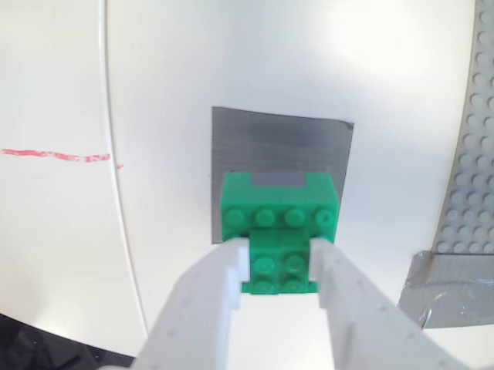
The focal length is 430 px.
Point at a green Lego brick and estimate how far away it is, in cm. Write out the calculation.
Location: (280, 217)
Endpoints: (222, 233), (334, 234)
Apparent span = sqrt((334 - 222)^2 + (234 - 233)^2) = 112 px
Physical span ≈ 3.2 cm
Depth = focal length * physical span / apparent span = 430 * 3.2 / 112 = 12.3 cm
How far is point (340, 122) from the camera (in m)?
0.149
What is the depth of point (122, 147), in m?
0.160
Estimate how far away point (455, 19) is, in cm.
12.7
